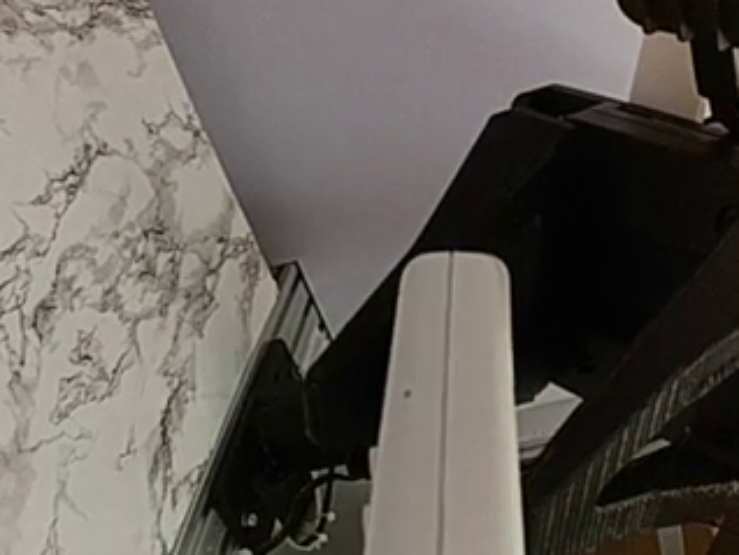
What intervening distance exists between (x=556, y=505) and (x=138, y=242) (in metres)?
0.453

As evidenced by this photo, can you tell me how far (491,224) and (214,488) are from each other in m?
0.420

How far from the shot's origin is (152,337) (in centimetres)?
50.2

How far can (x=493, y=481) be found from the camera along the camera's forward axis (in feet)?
0.269

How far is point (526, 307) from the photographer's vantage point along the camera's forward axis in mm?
165

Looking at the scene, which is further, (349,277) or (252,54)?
(349,277)

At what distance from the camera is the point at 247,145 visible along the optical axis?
0.704 m

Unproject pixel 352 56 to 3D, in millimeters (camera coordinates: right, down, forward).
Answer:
(-16, -189, 657)

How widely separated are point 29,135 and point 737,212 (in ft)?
1.312

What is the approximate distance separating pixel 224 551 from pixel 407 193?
1.199ft

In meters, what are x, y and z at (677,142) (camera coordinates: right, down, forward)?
(0.062, -0.028, 0.150)

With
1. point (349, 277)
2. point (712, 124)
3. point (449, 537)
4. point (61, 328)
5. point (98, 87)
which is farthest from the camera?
point (349, 277)

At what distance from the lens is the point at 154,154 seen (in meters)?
0.566

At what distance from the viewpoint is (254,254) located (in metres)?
0.692

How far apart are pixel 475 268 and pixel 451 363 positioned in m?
0.023

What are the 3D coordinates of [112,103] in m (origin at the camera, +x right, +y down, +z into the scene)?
(-0.181, -0.123, 0.525)

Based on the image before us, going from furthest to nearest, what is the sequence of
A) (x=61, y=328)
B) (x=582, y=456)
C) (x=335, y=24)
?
(x=335, y=24)
(x=61, y=328)
(x=582, y=456)

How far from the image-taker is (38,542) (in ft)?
1.141

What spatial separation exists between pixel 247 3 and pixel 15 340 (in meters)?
0.379

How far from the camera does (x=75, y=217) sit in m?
0.454

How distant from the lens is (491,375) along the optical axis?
97 millimetres

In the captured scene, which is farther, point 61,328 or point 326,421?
point 61,328

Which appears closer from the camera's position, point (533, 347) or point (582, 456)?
point (582, 456)
